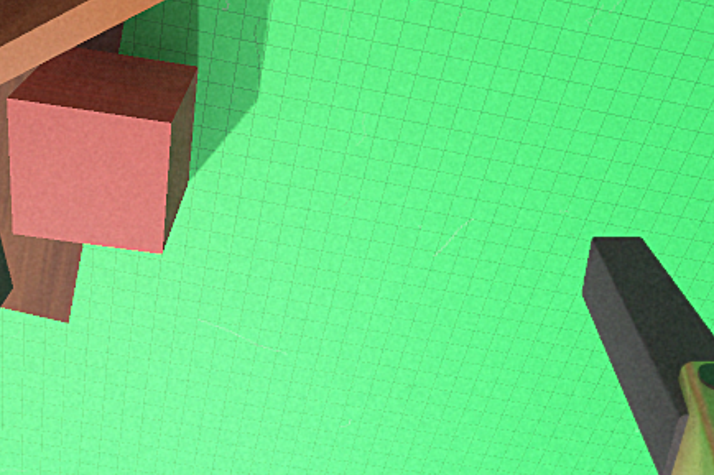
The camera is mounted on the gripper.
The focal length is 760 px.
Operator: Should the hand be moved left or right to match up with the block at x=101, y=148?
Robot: left
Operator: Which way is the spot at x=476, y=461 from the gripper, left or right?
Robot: right
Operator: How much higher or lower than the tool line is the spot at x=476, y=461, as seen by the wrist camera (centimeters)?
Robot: 19.5 centimetres down
